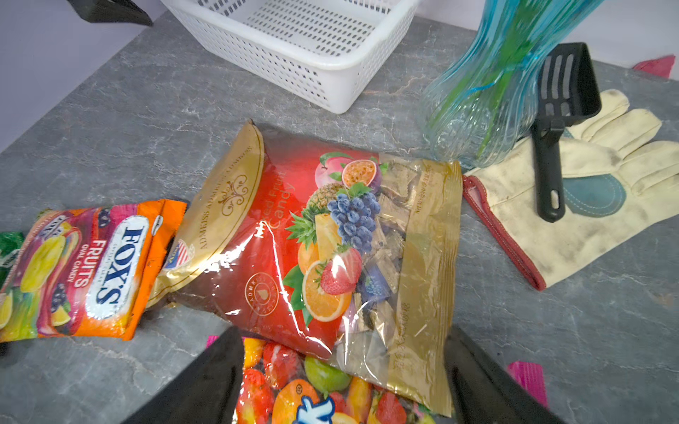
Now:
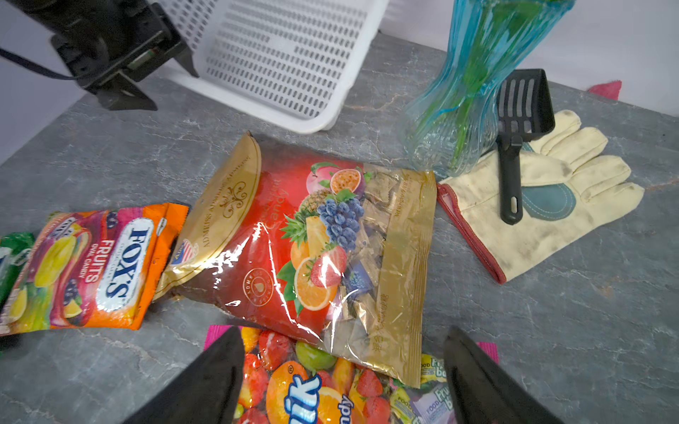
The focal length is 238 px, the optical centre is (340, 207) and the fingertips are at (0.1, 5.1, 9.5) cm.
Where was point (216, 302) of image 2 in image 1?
[215, 311]
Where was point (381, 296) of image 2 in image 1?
[402, 305]
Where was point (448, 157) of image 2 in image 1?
[476, 145]
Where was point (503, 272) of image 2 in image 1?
[542, 277]
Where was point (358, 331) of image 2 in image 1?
[376, 345]
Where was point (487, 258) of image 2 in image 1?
[522, 260]
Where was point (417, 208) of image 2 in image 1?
[440, 204]
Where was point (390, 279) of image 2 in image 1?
[411, 286]
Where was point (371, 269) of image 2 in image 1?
[390, 274]
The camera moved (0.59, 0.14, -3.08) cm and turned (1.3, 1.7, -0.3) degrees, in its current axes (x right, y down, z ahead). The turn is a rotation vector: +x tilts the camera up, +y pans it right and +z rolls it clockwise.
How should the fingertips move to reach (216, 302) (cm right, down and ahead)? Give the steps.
In image 1: (215, 311)
Lens distortion: small
Corrected for the turn = (215, 311) rotated by (-1.3, -1.7, 0.3) degrees = (204, 319)
Disparity in y = 319 - 302 = 17 px
Pixels from centre = 319 - 207 = 112 px
Depth = (focal length * move down - pixels from centre * move ahead) / disparity = (238 * 0.14 - 112 * (-3.08)) / 17 = (33.32 - (-344.96)) / 17 = 378.28 / 17 = 22.3 cm
Right of the camera: about -11.7 cm
Down from the camera: about 8.3 cm
From the fingertips = (right, down, depth) - fingertips = (-11.7, 8.3, 22.3) - (0.1, 5.1, 9.5) = (-11.8, 3.2, 12.8) cm
Between the fingers? no
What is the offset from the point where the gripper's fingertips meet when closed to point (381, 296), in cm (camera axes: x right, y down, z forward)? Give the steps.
In image 1: (402, 305)
Lens distortion: small
Corrected for the turn = (402, 305) rotated by (-1.3, -1.7, 0.3) degrees = (395, 311)
Disparity in y = 311 - 296 = 15 px
Pixels from centre = 311 - 207 = 104 px
Depth = (focal length * move down - pixels from centre * move ahead) / disparity = (238 * 0.14 - 104 * (-3.08)) / 15 = (33.32 - (-320.32)) / 15 = 353.64 / 15 = 23.6 cm
Right of the camera: about 4.1 cm
Down from the camera: about 8.2 cm
From the fingertips = (right, down, depth) - fingertips = (4.1, 8.2, 23.6) - (0.1, 5.1, 9.5) = (4.0, 3.1, 14.1) cm
Between the fingers? no
